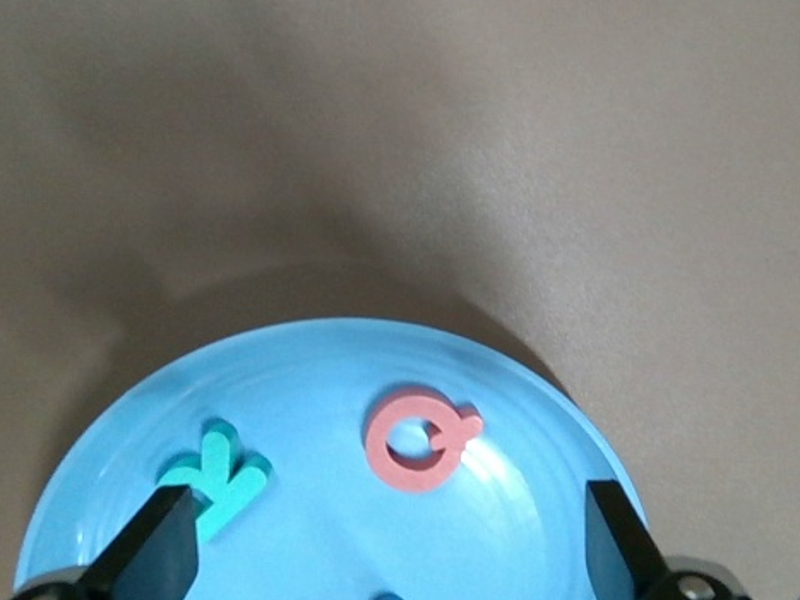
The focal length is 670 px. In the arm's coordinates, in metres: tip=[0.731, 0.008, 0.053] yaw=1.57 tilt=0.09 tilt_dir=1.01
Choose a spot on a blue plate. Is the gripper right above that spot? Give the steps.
Blue plate: at (483, 552)
Going straight down, the gripper lands at: (388, 419)
Gap right in the picture ≈ 0.031 m
Gap up in the picture ≈ -0.052 m
Picture right, in the arm's axes = (cos(yaw), sin(yaw)) = (cos(1.57), sin(1.57)) = (0.001, 1.000)
Picture up, in the arm's axes = (-sin(yaw), cos(yaw)) = (-1.000, 0.001)
Move = gap right × picture right + gap up × picture up = 0.031 × (0.001, 1.000) + (-0.052) × (-1.000, 0.001) = (0.052, 0.031) m
Goal = tip + move = (0.731, 0.008) + (0.052, 0.031) = (0.783, 0.039) m
Length of the move = √(0.052² + 0.031²) = 0.061 m
Lined up (within 0.02 m)? 0.061 ≥ 0.02, so no
